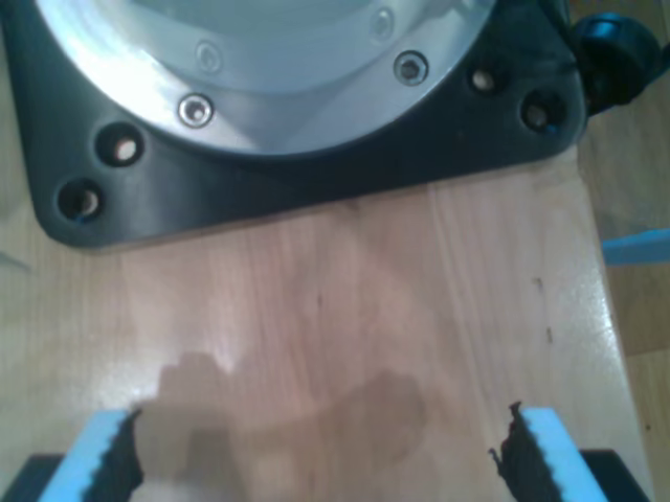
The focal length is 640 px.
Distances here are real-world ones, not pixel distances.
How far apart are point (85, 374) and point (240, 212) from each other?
0.06 meters

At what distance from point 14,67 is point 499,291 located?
0.457ft

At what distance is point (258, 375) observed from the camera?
0.558ft

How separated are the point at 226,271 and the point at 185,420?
41 millimetres

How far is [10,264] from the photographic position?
169 millimetres

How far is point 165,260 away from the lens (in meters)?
0.17

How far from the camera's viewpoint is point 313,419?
17.0 centimetres

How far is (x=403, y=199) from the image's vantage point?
172mm

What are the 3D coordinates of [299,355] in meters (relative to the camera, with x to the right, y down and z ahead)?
(-0.010, 0.027, 0.170)

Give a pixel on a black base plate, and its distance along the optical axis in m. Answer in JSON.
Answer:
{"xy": [313, 160], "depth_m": 0.155}

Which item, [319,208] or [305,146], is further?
[319,208]

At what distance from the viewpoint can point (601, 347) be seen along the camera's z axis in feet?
0.57

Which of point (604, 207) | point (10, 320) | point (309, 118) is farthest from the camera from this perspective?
point (604, 207)

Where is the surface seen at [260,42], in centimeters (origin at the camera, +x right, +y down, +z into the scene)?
(-1.2, -3.4, 10.3)

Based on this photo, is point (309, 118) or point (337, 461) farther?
point (337, 461)

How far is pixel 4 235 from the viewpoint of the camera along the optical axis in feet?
0.55

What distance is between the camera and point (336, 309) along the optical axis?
0.17m

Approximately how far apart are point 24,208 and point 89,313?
32mm
